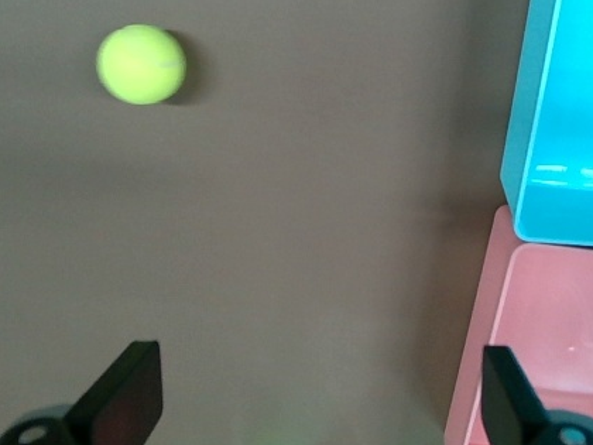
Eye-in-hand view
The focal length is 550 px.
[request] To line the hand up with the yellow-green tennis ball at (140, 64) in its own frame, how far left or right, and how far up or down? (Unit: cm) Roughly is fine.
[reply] 17 centimetres left / 10 centimetres up
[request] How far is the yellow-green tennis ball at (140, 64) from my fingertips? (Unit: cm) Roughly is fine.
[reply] 36 centimetres
